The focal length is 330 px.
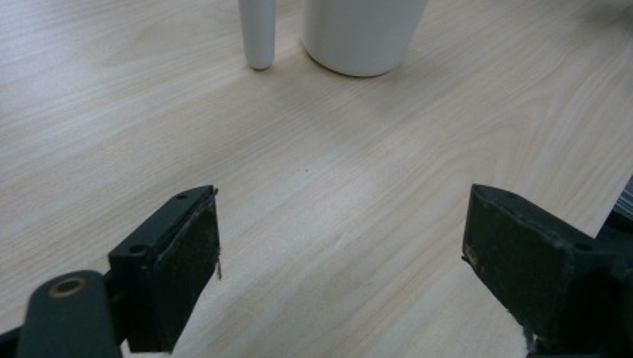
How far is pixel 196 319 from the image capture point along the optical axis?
0.117 meters

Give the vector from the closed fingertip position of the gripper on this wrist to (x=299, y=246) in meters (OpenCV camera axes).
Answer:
(-0.017, 0.021, 0.024)

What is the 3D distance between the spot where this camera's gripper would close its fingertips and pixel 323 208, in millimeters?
37

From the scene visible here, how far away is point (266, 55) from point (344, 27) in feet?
0.156

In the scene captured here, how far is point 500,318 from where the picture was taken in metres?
0.131

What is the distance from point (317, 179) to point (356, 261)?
44 millimetres

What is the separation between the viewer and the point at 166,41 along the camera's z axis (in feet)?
0.666

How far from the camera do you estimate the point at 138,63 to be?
7.41 inches

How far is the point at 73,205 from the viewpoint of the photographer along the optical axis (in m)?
0.135

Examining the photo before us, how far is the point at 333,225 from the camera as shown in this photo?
0.475ft

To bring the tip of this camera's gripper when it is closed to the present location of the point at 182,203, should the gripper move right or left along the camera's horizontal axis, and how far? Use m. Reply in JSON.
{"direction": "left", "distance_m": 0.044}

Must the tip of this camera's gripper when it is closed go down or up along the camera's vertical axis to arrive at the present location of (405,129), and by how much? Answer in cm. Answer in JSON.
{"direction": "up", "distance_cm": 3.6}

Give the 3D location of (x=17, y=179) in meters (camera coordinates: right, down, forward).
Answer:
(-0.129, 0.000, 0.139)

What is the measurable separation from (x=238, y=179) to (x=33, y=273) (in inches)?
3.27

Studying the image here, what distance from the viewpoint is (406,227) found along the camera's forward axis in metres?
0.149

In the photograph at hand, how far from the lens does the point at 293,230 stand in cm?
14.1

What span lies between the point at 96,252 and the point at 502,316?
0.538 feet

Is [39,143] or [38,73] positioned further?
[38,73]

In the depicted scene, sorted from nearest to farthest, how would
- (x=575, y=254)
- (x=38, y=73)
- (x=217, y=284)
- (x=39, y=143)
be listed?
(x=575, y=254) < (x=217, y=284) < (x=39, y=143) < (x=38, y=73)

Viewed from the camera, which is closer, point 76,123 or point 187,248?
point 187,248

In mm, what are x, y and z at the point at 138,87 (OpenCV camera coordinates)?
(-98, -51, 177)

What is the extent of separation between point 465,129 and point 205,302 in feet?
0.545

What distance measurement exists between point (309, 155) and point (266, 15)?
0.252 feet

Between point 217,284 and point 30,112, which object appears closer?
point 217,284

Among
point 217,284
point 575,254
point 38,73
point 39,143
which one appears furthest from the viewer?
point 38,73

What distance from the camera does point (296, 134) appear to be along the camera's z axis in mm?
172

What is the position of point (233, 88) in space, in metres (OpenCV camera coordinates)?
(-0.048, -0.052, 0.186)
